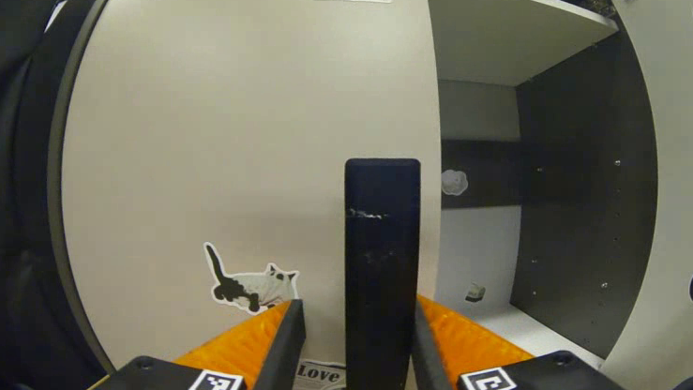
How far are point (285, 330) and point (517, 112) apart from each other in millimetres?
520

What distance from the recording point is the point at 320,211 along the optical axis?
152 millimetres

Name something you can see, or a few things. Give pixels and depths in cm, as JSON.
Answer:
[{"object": "handle", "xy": [382, 271], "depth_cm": 11.7}]

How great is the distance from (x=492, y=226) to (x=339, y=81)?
17.43 inches

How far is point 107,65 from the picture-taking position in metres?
0.144

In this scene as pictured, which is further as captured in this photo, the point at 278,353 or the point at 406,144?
the point at 406,144

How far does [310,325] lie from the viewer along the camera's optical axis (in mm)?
156

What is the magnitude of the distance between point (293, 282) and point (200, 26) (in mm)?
184

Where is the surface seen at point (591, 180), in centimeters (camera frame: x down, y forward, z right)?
(-0.9, 28.0, 30.2)

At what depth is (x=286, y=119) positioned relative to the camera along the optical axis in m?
0.149

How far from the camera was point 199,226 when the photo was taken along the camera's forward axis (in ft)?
0.498

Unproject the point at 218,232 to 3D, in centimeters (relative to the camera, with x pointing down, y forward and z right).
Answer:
(2.4, 15.2, -6.9)

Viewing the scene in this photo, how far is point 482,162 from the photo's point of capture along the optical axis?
46.8cm

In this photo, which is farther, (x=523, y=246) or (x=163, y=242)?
(x=523, y=246)

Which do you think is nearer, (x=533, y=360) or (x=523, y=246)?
(x=533, y=360)

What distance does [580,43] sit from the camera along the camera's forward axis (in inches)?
9.34

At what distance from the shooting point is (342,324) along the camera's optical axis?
6.17 inches

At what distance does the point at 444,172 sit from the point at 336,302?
0.371 metres
